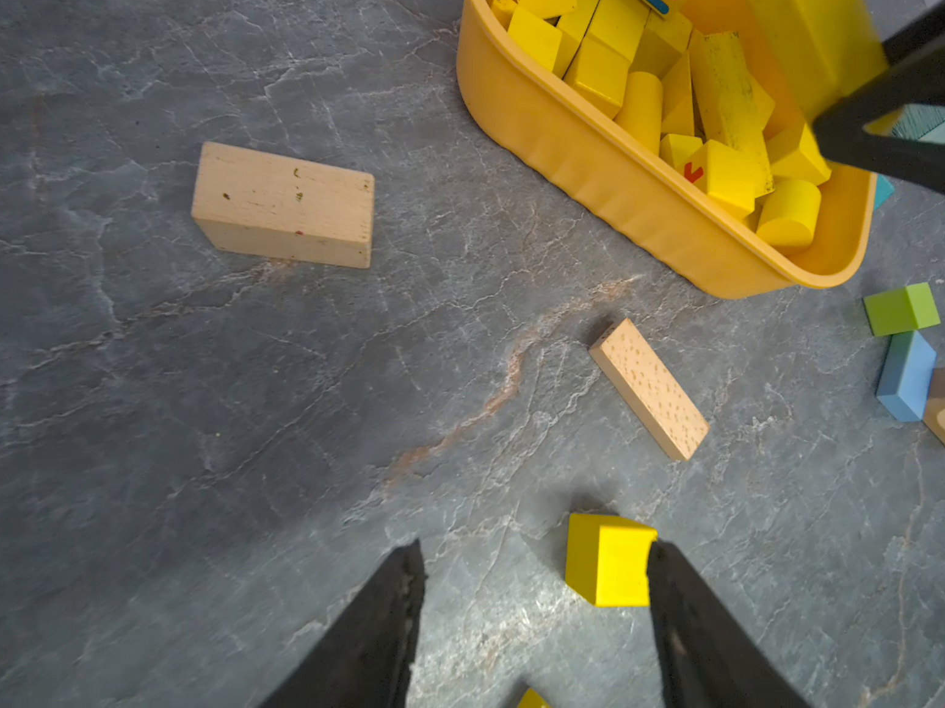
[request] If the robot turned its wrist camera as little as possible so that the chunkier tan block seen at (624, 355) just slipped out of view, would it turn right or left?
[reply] left
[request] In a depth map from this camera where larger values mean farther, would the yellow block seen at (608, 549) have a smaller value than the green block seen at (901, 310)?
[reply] yes
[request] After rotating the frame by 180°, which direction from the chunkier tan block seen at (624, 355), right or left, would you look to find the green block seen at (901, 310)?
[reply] left
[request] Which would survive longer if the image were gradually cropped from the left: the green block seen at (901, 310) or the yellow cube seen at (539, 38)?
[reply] the green block
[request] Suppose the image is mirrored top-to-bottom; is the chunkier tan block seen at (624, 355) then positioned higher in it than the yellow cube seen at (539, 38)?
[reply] yes
